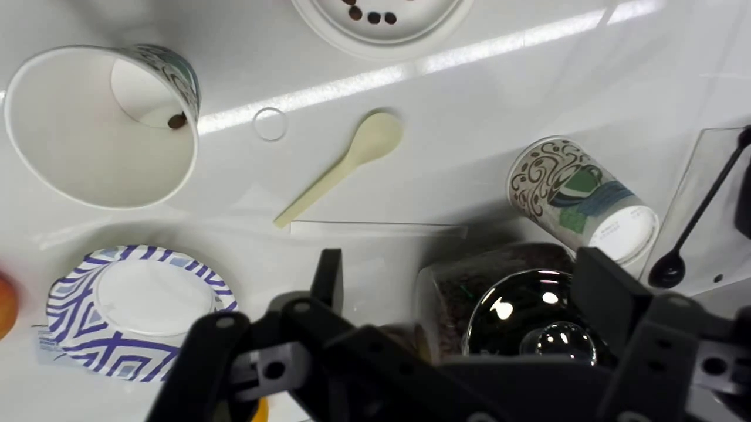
width check, the white patterned paper cup at pixel (564,191) vs 0.11 m: is it wider
Answer yes or no. -> No.
The white patterned paper cup at pixel (564,191) length? -> 0.132 m.
Say the depth of the white patterned paper cup at pixel (564,191). -> 0.359 m.
depth of the spoon at pixel (376,139) -> 0.371 m.
